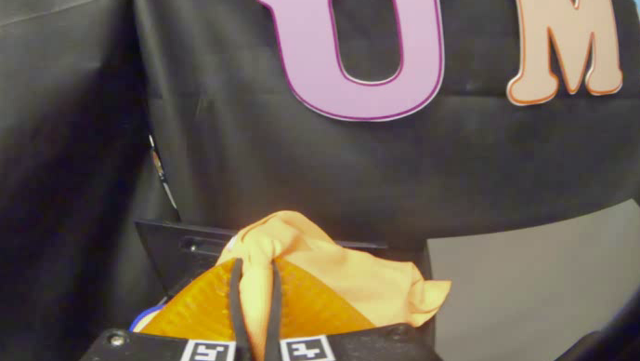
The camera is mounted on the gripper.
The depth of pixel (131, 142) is 0.459 metres.
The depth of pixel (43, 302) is 0.301 metres.
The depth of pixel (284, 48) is 0.464 metres.
